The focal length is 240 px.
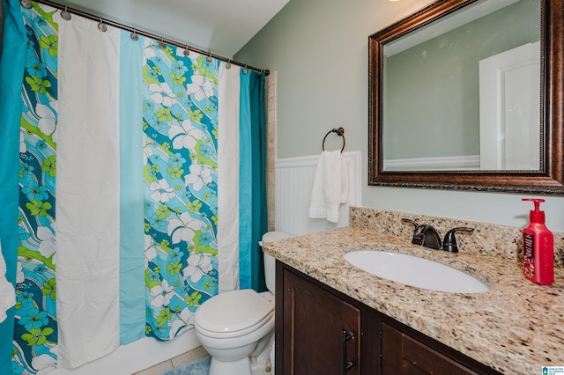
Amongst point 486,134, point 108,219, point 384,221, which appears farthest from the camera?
point 108,219

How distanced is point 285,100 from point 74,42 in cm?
123

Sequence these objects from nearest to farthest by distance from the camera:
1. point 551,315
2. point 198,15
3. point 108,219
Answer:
point 551,315 < point 108,219 < point 198,15

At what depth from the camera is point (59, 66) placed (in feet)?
4.13

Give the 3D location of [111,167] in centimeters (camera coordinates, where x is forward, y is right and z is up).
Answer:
(139, -97, 11)

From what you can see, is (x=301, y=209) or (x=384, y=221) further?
(x=301, y=209)

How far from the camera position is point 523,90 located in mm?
776

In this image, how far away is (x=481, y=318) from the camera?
47 centimetres

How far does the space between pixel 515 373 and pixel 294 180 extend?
1.39 m

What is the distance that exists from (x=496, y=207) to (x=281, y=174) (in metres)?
1.26

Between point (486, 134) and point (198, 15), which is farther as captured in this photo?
point (198, 15)

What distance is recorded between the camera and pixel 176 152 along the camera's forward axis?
5.19 feet

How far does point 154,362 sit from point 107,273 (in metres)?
0.68

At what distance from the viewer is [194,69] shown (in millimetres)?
1641

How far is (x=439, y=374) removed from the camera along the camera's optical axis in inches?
18.8

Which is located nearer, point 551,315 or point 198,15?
point 551,315

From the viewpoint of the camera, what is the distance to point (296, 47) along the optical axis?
5.46 feet

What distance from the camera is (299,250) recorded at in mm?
882

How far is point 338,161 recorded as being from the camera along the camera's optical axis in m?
1.29

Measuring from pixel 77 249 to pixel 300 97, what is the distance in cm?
158

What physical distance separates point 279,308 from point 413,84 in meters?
1.08

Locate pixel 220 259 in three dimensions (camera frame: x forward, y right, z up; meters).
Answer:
(1.77, -0.45, -0.52)

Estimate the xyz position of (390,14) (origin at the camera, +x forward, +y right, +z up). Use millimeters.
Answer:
(1109, 495, 788)
